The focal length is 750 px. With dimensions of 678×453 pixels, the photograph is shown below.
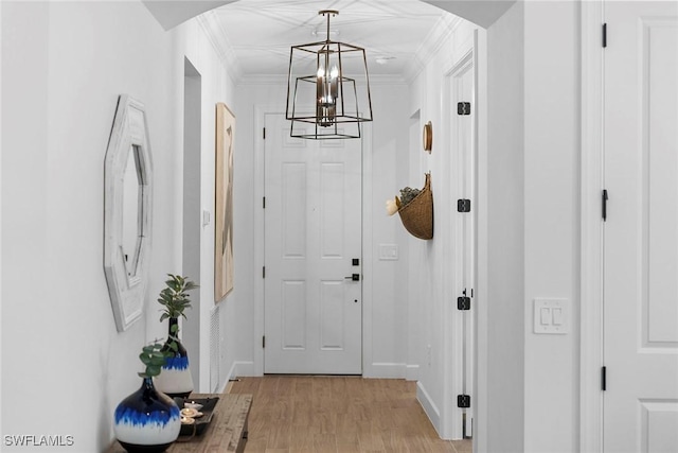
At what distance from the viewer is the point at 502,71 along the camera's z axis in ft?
9.10

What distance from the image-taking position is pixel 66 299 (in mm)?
1845

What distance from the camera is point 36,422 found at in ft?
5.54

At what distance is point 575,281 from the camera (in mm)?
2498

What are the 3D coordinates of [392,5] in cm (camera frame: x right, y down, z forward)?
(30, -124, 420)

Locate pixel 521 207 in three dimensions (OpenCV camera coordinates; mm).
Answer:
(614, -64, 2512)

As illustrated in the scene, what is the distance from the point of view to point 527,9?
2.49 m

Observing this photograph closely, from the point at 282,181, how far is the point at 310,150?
37cm

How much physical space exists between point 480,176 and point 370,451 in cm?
207

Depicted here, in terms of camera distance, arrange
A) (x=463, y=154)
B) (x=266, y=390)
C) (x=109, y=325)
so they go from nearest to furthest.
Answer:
(x=109, y=325) → (x=463, y=154) → (x=266, y=390)

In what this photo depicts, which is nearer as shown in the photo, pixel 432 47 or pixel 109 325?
pixel 109 325

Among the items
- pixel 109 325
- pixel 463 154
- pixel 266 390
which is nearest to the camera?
pixel 109 325

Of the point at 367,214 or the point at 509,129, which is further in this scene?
the point at 367,214

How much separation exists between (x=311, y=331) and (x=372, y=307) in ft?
1.86

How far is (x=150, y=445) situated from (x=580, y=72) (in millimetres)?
1781

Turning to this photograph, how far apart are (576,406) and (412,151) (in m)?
4.03

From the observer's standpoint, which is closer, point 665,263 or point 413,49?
point 665,263

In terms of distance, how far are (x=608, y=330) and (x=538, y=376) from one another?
275mm

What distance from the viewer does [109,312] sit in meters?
2.27

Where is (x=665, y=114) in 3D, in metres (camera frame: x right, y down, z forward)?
(1.08, -0.37, 2.46)

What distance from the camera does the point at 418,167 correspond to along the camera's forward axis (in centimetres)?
605

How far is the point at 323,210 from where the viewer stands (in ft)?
21.3

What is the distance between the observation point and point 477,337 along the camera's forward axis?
3107mm
